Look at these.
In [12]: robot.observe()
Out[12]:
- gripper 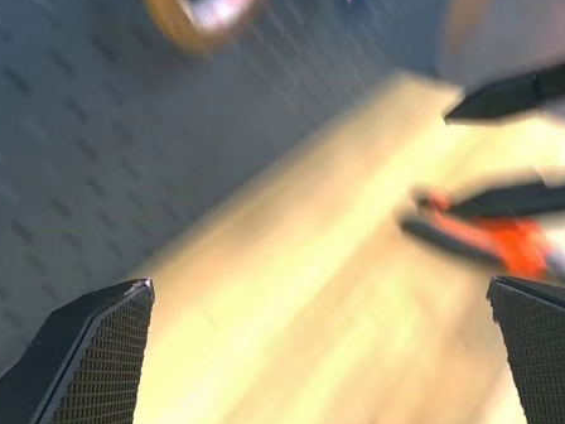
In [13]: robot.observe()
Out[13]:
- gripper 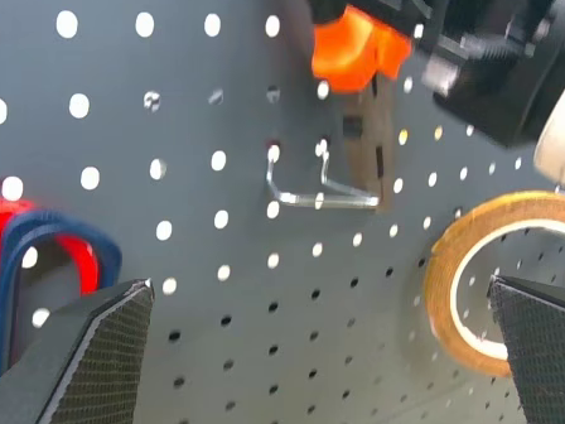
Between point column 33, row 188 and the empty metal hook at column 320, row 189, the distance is 4 inches.
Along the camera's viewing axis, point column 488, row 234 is 10 inches out.
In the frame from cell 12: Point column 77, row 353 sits 3 inches from the camera.
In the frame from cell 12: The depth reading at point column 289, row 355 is 12 inches.
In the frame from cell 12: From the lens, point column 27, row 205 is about 10 inches away.
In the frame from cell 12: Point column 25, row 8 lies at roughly 9 inches from the camera.
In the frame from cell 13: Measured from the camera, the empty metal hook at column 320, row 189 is 8 inches away.
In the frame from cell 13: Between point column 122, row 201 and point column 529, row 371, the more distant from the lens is point column 122, row 201.
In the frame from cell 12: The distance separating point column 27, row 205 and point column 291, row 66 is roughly 10 inches.
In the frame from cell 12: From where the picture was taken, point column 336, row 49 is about 19 inches away.
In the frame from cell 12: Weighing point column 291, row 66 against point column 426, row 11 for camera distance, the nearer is point column 291, row 66.
